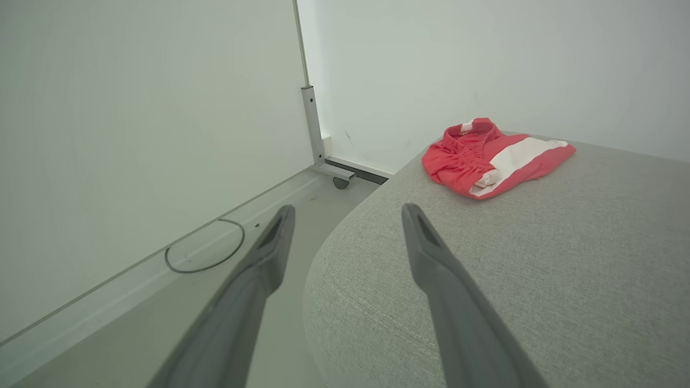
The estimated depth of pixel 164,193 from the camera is 67 centimetres.
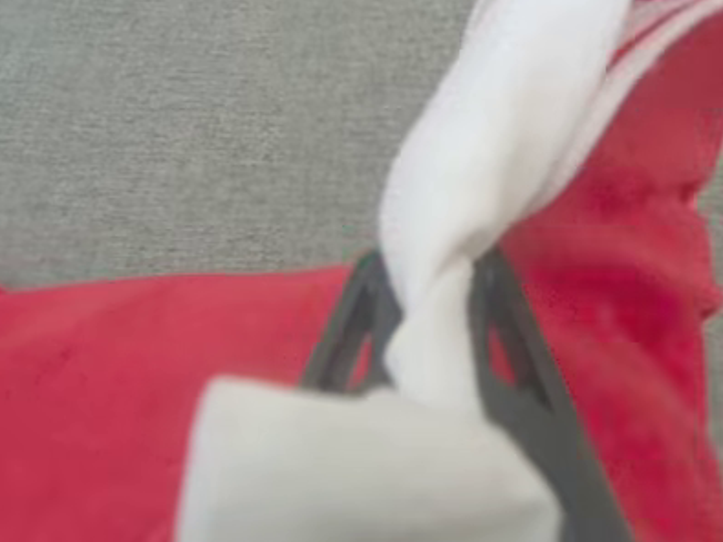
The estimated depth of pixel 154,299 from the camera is 20 centimetres.
